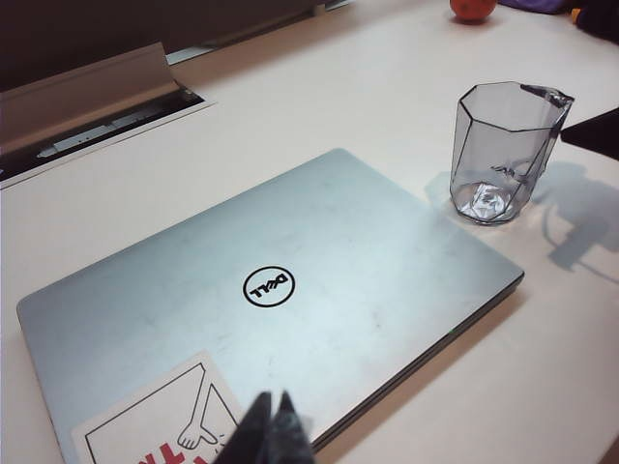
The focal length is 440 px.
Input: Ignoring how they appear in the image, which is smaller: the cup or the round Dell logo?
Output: The round Dell logo
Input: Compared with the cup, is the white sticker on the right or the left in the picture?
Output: Left
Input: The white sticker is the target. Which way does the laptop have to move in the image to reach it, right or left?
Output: Left
